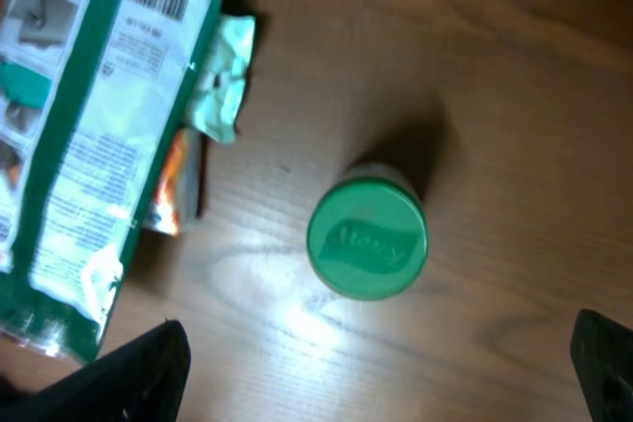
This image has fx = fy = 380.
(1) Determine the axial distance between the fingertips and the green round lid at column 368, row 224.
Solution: 10.1 cm
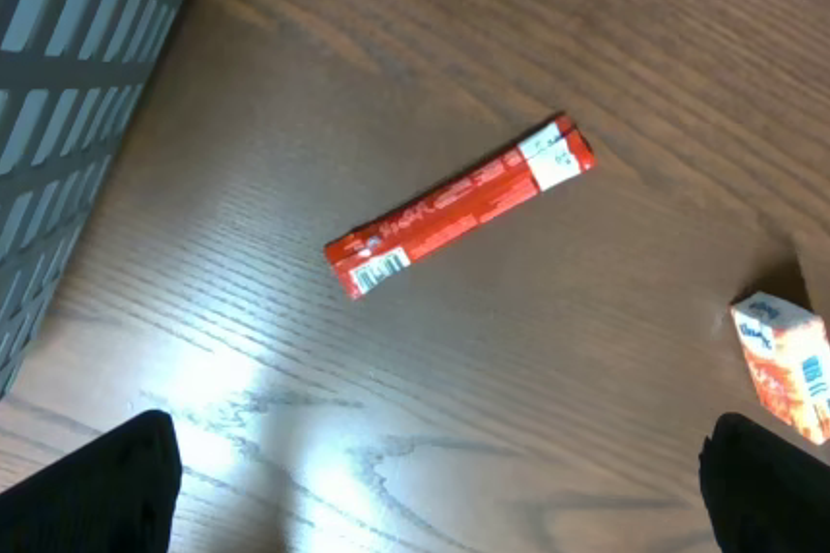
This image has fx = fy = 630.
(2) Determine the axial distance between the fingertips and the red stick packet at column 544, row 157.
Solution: 26.3 cm
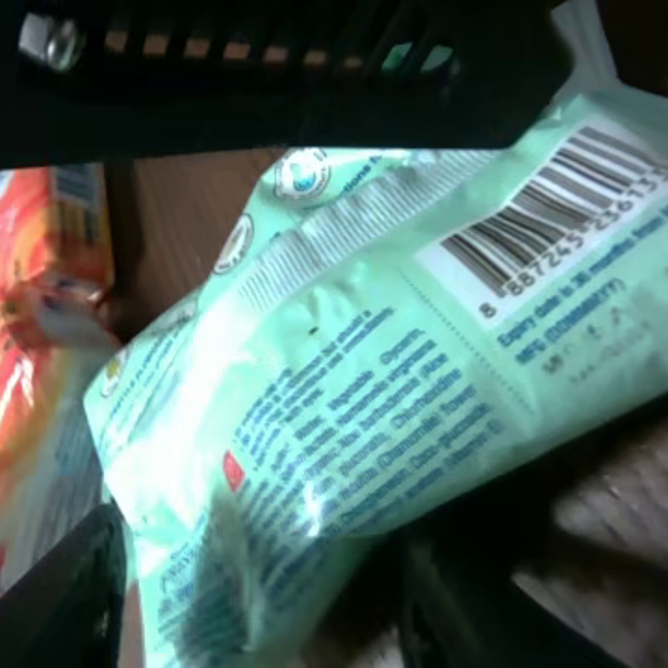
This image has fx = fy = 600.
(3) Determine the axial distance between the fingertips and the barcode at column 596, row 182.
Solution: 0.5 cm
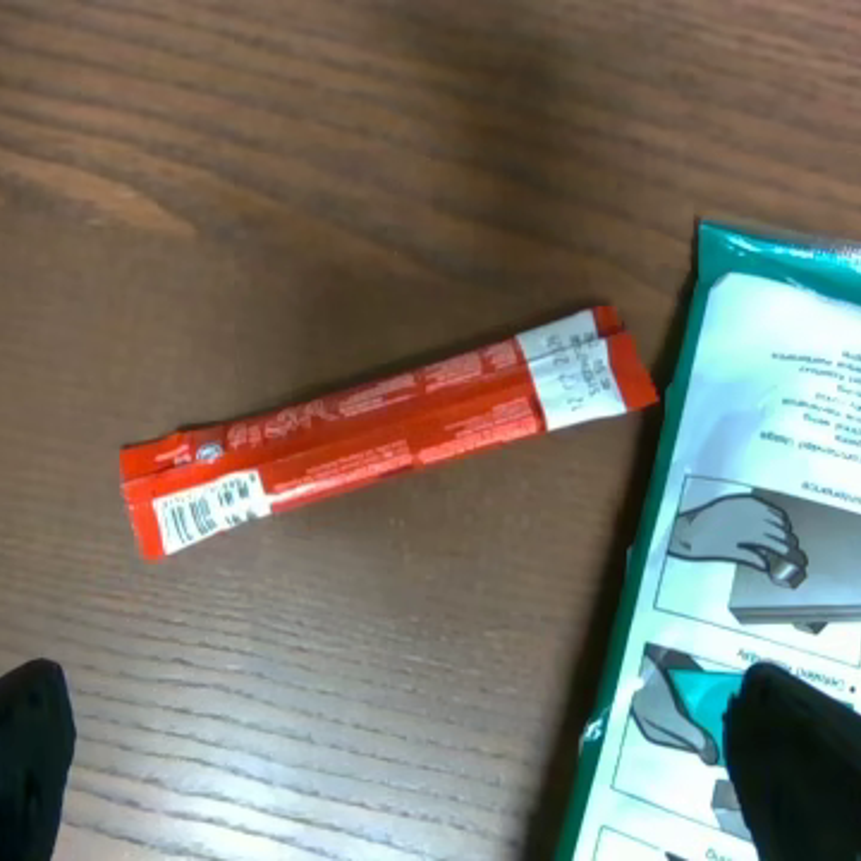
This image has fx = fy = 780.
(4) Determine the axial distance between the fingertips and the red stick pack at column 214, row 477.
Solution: 12.9 cm
